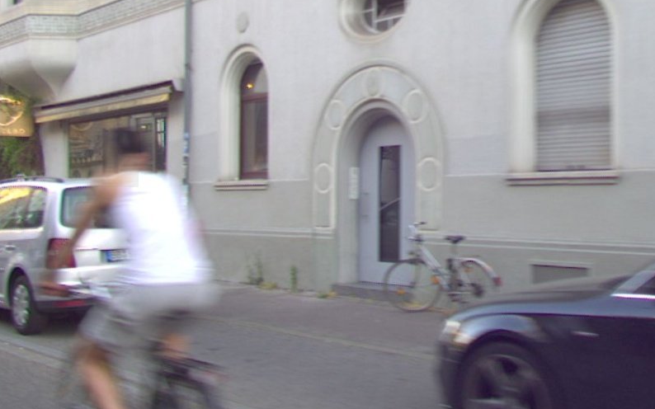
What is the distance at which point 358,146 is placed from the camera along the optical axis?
11.5 metres

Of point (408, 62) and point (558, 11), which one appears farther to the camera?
point (408, 62)

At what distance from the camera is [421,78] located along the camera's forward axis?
10.2m

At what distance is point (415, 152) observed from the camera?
10.7 metres

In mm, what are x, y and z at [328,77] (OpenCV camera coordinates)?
(52, -1729, 11641)

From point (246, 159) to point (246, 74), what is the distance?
4.51 ft

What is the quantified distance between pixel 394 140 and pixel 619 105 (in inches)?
144

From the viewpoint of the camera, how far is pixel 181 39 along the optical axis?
48.8 ft

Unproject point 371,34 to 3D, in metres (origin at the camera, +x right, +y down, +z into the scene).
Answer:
(0.62, -2.27, 11.26)

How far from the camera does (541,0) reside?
8855mm

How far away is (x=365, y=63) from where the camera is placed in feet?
36.2

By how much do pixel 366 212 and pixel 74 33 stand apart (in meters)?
9.63

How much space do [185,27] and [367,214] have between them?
17.2ft

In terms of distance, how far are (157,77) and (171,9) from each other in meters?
1.27

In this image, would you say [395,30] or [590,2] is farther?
[395,30]

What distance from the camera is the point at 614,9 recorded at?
8013mm

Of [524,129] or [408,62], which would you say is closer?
[524,129]

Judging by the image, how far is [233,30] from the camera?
13576mm

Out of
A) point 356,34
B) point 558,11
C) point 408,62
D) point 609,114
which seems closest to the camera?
point 609,114

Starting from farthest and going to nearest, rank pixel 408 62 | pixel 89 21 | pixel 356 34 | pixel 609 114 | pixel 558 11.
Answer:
pixel 89 21
pixel 356 34
pixel 408 62
pixel 558 11
pixel 609 114

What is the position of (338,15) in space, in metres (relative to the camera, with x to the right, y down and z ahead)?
(0.18, -2.58, 11.55)

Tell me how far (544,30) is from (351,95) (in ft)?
10.1

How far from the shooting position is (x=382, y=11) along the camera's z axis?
12.5 meters
